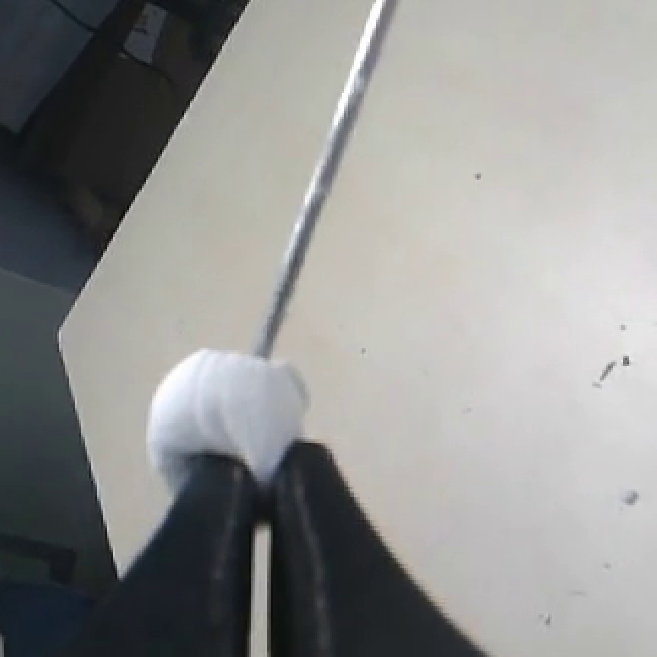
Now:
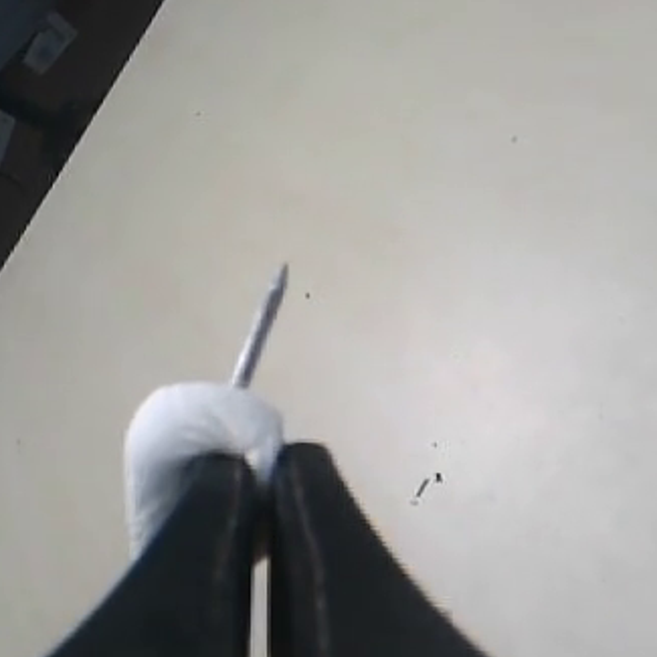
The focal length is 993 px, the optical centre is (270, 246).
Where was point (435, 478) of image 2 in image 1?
[622, 361]
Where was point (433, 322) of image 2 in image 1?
[621, 200]
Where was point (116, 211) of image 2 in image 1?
[273, 96]
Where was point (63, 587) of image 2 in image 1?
hidden
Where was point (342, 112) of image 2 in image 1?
out of view
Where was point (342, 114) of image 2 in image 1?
out of view
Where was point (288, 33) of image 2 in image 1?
out of view
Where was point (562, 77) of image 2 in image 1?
out of view
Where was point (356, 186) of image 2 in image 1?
[534, 60]
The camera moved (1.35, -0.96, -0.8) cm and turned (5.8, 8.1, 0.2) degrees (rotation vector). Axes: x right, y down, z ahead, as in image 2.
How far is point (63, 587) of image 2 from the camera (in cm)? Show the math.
In image 1: hidden, so can't triangulate
Depth: about 56.1 cm
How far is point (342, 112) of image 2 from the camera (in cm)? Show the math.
In image 1: out of view, so can't triangulate
Depth: about 56.0 cm
